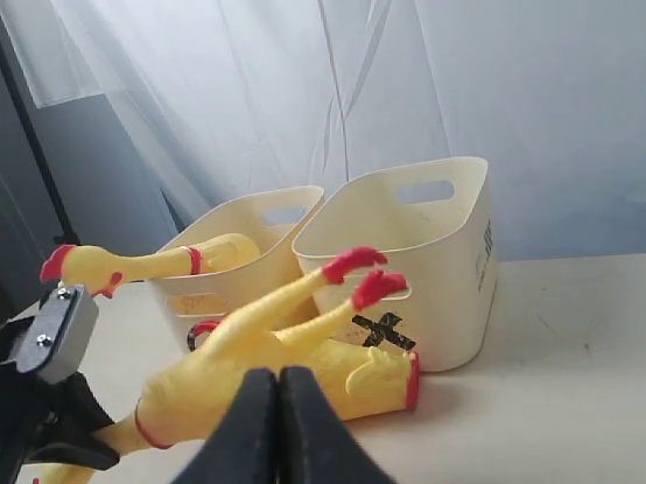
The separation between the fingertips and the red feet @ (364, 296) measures 27.7 centimeters.
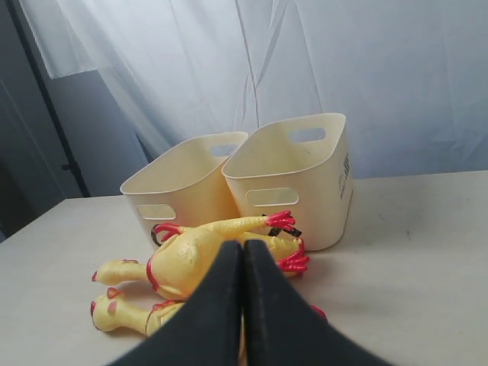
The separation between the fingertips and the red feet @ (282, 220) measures 33.7 centimeters.
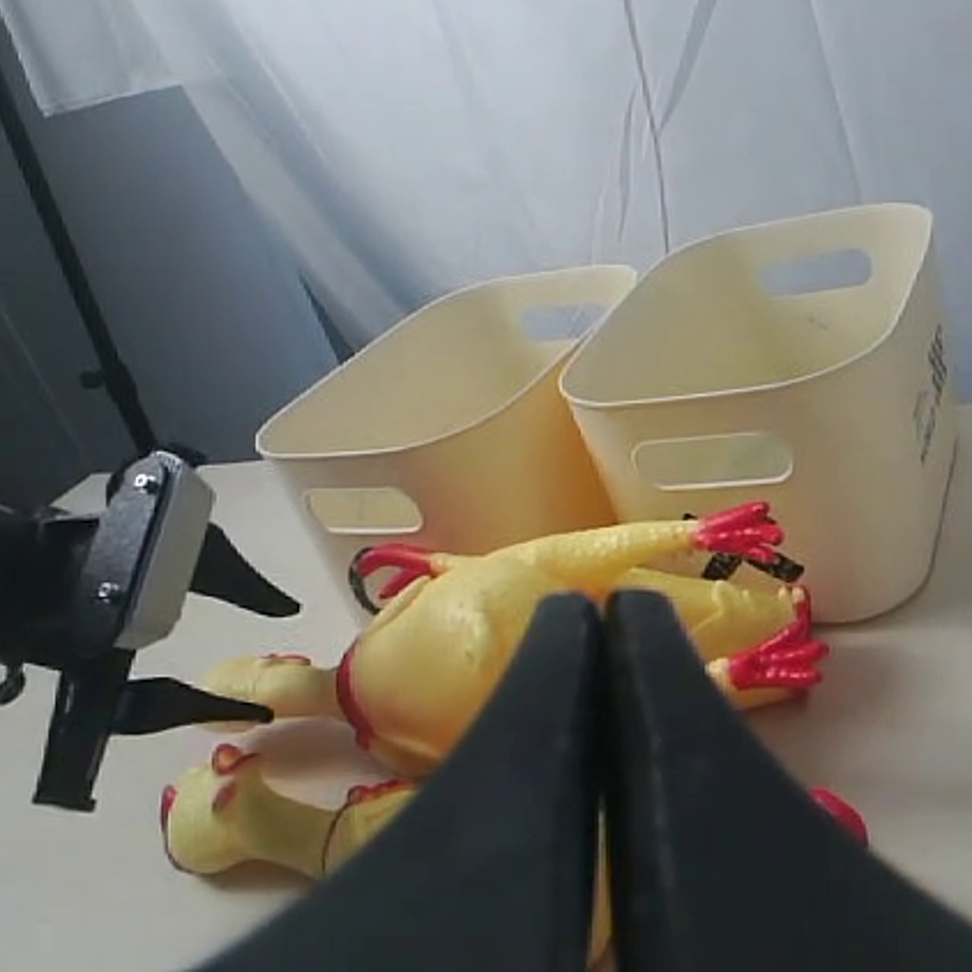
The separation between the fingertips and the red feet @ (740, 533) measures 34.0 centimeters.
